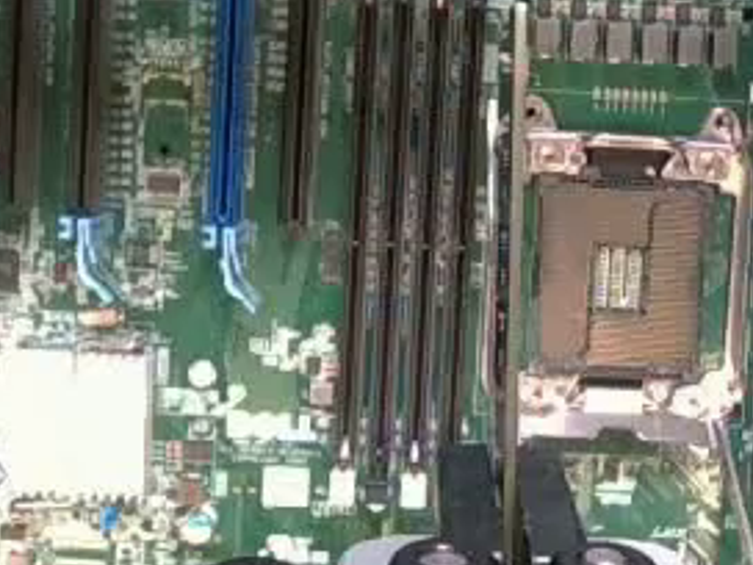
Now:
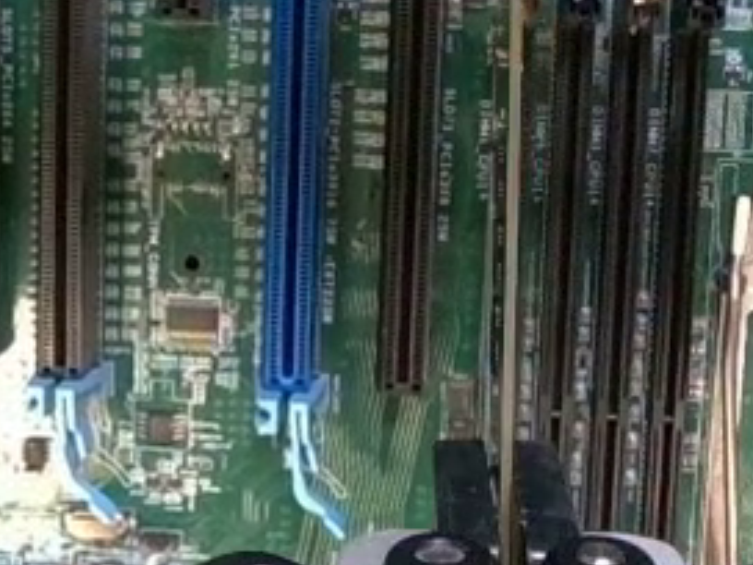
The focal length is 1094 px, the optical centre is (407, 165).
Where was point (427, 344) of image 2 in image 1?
[311, 201]
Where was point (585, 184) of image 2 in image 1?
[409, 101]
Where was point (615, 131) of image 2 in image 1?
[428, 68]
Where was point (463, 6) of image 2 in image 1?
out of view
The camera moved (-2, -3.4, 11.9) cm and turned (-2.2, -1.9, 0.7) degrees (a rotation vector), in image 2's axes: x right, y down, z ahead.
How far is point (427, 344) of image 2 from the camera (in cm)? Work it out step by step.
In image 1: (311, 201)
Lens distortion: small
With the camera's turn undone = (311, 201) rotated by (2.2, 1.9, -0.7) degrees = (348, 160)
Shift in y = 160 - 344 = -184 px
Pixels from centre = 160 - 165 = -5 px
Depth = (focal length * move down - pixels from centre * move ahead) / shift = (1094 * (-3.4) - (-5) * 11.9) / (-184) = (-3719.6 - (-59.5)) / (-184) = -3660.1 / (-184) = 19.9 cm
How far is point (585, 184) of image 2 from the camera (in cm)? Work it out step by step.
In image 1: (409, 101)
Lens distortion: small
With the camera's turn undone = (409, 101) rotated by (2.2, 1.9, -0.7) degrees = (444, 58)
Shift in x = 444 - 585 = -141 px
Pixels from centre = 444 - 407 = 37 px
Depth = (focal length * move right - pixels from centre * move ahead) / shift = (1094 * (-2) - 37 * 11.9) / (-141) = (-2188 - 440.3) / (-141) = -2628.3 / (-141) = 18.6 cm
